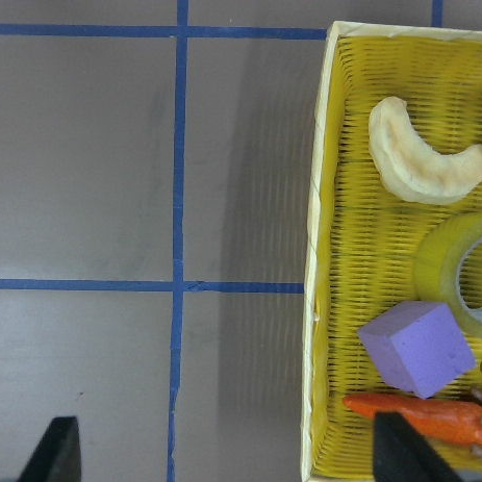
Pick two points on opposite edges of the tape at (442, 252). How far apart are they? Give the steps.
Real size ~ 10.2 cm
Edge pixels: (466, 214), (466, 332)
Size in pixels = 332 - 214 = 118 px
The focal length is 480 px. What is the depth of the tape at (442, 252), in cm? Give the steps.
Depth = focal length * real size / size in pixels = 480 * 10.2 / 118 = 41.5 cm
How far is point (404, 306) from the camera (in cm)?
44.2
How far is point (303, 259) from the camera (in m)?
0.461
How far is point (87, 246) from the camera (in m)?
0.459
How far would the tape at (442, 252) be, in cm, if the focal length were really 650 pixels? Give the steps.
Depth = focal length * real size / size in pixels = 650 * 10.2 / 118 = 56.2 cm
